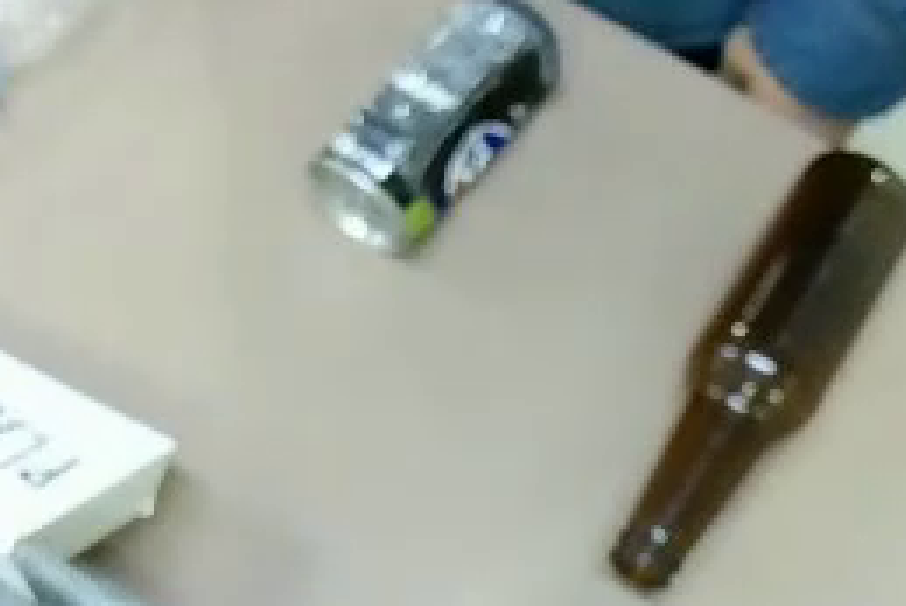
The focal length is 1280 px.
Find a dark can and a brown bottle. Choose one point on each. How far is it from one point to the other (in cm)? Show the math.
Dark can: pixel (439, 120), depth ≈ 49.6 cm
Brown bottle: pixel (764, 366), depth ≈ 46.5 cm
Gap in the image plane ≈ 15.7 cm
Depth gap = 49.6 - 46.5 = 3.1 cm
Total distance = √(gap in the image plane² + depth gap²) = √(15.7² + 3.1²) = 16.0 cm
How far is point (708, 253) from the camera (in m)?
0.532
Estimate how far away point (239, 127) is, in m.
0.543
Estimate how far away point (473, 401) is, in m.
0.505
